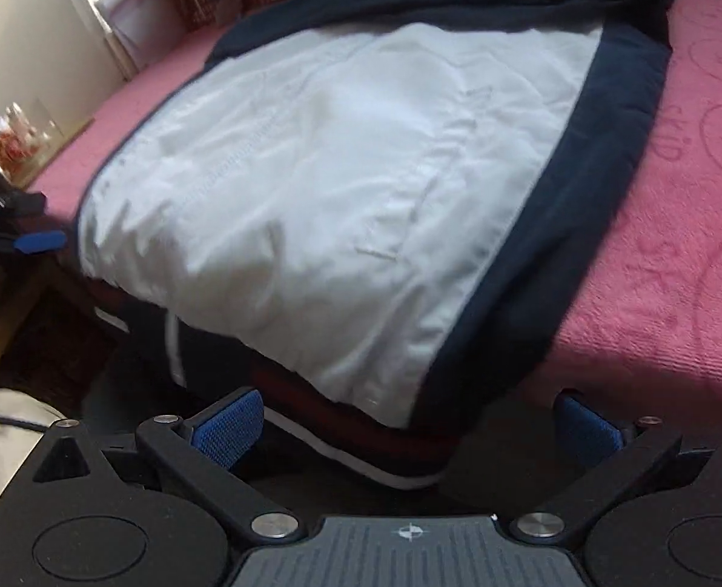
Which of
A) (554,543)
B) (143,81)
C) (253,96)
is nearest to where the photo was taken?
(554,543)

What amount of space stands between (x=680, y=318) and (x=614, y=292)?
2.6 cm

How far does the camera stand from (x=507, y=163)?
0.190 m

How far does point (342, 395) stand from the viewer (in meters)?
0.204

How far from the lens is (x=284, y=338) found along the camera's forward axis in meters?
0.220

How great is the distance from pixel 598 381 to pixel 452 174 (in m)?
0.111

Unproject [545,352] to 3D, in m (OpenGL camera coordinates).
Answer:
(0.063, -0.021, -0.147)

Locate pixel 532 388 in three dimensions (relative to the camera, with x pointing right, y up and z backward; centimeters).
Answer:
(6.4, -3.6, -16.1)

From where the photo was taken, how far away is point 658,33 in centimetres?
21.7

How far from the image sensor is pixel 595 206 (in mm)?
158

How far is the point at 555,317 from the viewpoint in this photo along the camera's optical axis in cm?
14.6

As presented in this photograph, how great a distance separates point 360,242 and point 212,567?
158 mm

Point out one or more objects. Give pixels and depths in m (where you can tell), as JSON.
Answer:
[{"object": "glass", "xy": [25, 135]}, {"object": "hanging red-striped hem", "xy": [352, 426], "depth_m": 0.213}]

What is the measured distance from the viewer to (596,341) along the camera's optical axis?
0.136 m

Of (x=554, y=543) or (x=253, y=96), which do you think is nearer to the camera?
(x=554, y=543)

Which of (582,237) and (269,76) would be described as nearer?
(582,237)

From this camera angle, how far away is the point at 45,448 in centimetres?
7.2

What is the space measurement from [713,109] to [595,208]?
0.119 metres
